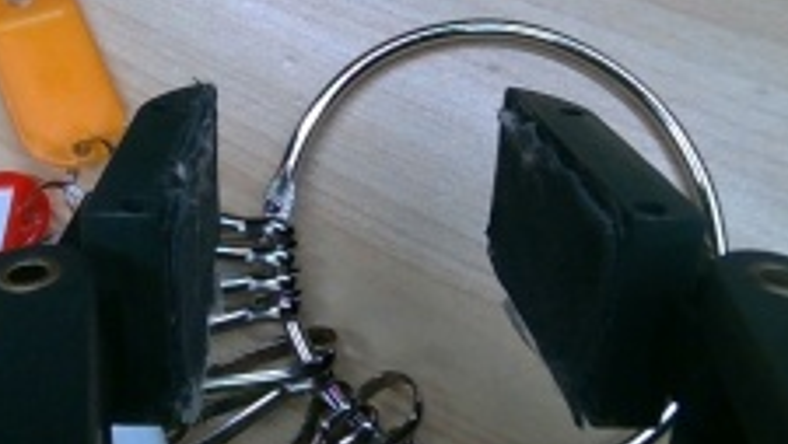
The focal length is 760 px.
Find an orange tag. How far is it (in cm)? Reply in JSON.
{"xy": [64, 103], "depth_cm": 15.4}
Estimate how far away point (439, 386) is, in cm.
13.7
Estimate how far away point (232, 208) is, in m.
0.150
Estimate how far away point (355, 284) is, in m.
0.144
